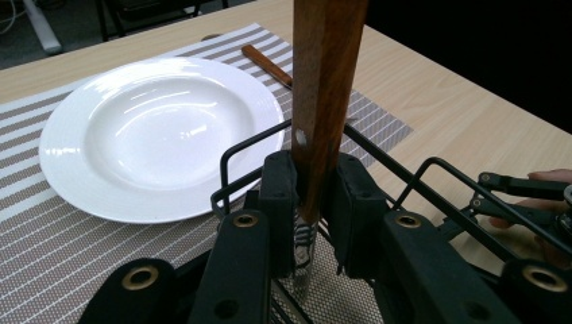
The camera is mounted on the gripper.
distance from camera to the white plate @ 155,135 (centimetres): 29.0
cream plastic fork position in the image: Not in this picture
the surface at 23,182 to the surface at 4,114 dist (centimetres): 10.4
